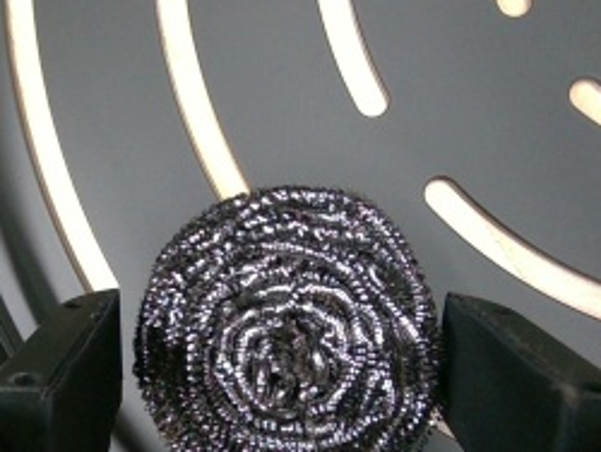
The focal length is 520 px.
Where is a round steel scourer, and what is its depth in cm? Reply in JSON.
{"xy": [287, 364], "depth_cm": 7.8}
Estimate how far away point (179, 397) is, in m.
0.08
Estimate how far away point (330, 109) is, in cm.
13.0
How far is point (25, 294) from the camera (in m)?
0.13
